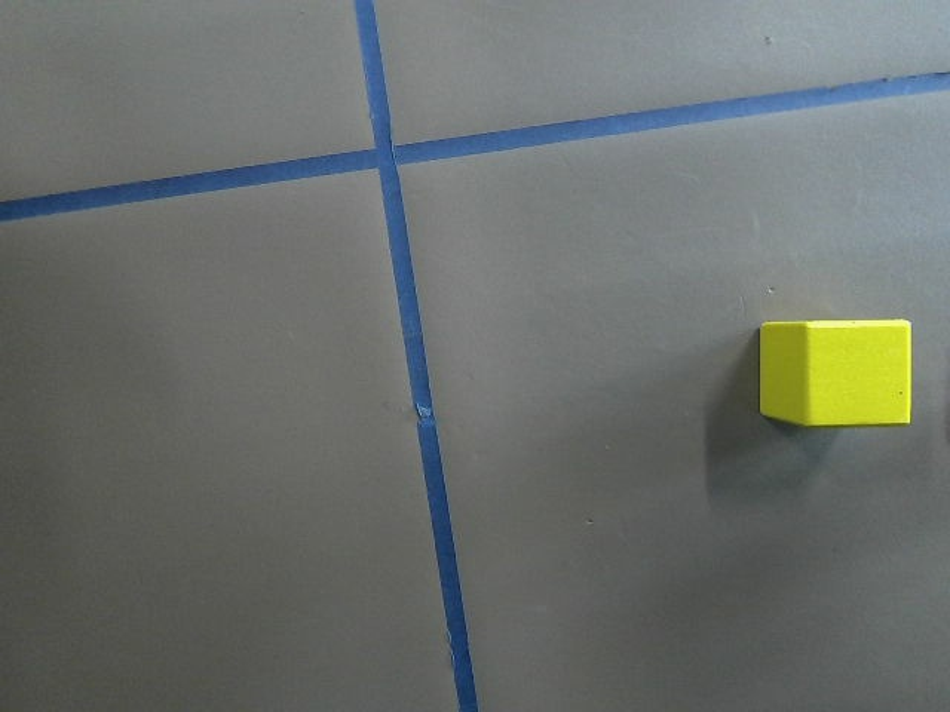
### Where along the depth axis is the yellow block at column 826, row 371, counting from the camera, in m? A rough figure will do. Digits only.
0.31

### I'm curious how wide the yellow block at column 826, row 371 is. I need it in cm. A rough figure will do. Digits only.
5

